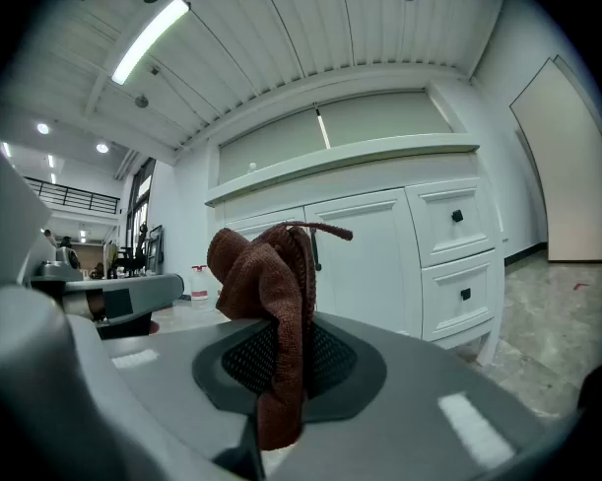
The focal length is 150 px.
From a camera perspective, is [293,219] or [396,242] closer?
[396,242]

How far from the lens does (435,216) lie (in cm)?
33.0

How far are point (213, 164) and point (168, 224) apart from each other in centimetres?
142.2

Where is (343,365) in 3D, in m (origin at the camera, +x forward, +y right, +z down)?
(0.057, 0.020, 0.059)

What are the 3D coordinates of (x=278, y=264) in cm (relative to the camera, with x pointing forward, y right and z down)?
(8.7, -1.3, 1.4)

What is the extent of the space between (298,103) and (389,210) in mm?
2274

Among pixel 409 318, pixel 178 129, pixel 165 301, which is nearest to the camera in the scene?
pixel 165 301

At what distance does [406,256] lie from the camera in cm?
35.0

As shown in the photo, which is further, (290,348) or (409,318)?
(409,318)

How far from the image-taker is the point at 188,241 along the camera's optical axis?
201.4 centimetres

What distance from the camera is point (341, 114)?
1.571 m

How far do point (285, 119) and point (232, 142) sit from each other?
0.990 m

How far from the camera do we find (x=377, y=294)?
36.6 cm

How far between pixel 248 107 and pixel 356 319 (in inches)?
106.40

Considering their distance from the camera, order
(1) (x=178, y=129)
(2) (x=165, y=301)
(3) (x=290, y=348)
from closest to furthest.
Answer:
(3) (x=290, y=348)
(2) (x=165, y=301)
(1) (x=178, y=129)

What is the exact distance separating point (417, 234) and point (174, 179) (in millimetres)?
3589

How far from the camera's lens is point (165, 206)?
232.2cm

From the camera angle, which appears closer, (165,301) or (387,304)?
(165,301)

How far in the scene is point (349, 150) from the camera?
372 millimetres

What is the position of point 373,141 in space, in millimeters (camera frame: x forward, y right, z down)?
(352, 208, -280)

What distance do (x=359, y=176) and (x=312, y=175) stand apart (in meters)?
0.137

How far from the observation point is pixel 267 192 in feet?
1.534

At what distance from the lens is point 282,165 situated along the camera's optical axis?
42.3cm
